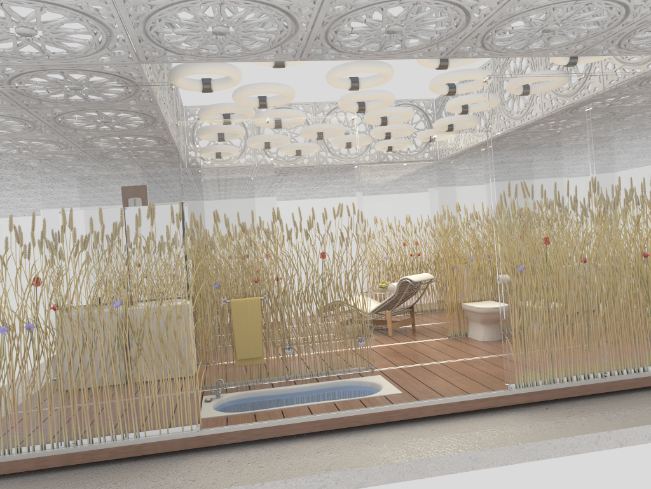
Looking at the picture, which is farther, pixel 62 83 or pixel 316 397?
pixel 316 397

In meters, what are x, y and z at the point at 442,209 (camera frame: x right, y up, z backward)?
(1.49, 0.45, -7.20)

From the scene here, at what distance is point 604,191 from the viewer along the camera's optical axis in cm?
482

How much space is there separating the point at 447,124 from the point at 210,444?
6.14 m

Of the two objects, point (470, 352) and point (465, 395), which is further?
point (470, 352)

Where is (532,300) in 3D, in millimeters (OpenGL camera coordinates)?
(1721, -468, -4688)

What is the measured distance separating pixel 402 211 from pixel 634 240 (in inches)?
199

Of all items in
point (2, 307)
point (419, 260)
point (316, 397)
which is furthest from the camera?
point (419, 260)

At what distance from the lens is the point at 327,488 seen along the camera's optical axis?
145 inches

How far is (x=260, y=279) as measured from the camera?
18.1 ft

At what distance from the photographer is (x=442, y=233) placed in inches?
283

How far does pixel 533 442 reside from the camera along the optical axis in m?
3.94

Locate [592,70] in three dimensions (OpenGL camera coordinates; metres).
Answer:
(3.09, 2.01, -6.53)

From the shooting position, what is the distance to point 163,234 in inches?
164

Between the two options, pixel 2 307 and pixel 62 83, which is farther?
pixel 62 83

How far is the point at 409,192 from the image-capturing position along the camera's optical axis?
973cm

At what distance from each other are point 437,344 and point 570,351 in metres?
2.25

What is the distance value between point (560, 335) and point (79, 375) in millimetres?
3801

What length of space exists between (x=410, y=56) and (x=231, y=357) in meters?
3.20

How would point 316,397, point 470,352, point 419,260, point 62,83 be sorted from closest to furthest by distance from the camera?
point 62,83, point 316,397, point 470,352, point 419,260

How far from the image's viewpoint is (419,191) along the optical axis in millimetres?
9767

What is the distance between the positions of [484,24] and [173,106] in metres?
2.33

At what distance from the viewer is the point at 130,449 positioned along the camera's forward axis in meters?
4.12
